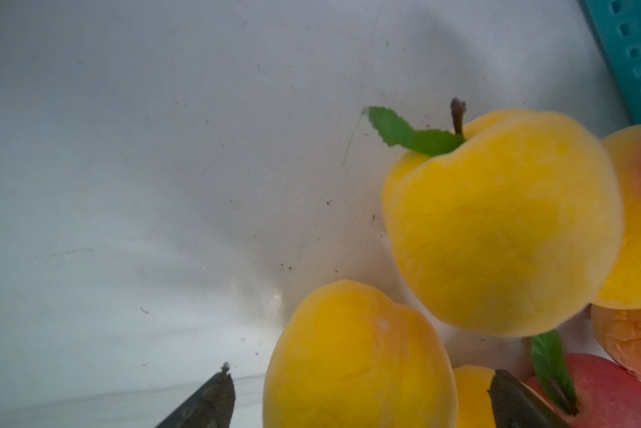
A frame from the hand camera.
The approach depth from the fingertips to the green leaf @ (553, 359) is about 4.8 centimetres.
To bring the tool in line with the green leaf @ (553, 359), nudge it right.
